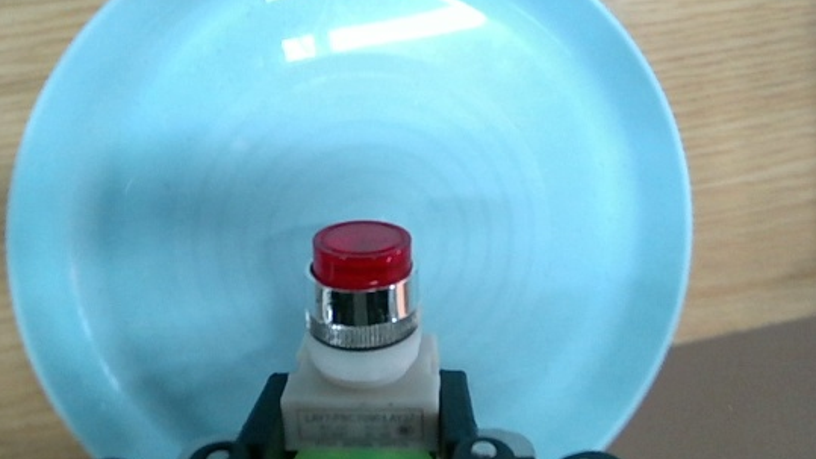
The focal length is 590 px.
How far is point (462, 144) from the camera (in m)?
0.170
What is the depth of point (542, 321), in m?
0.182
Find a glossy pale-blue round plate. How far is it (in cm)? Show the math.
Position in the image: (144, 194)
Endpoints: (9, 195), (688, 180)
Apparent size = √((688 − 9)² + (195 − 180)²) = 679 px
Physical size ≈ 18.4 cm
Depth = focal length × physical size ÷ apparent size = 590 × 18.4 ÷ 679 = 16.0 cm
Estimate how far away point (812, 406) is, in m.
0.407
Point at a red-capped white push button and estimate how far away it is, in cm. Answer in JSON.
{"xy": [362, 315], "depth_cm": 13.4}
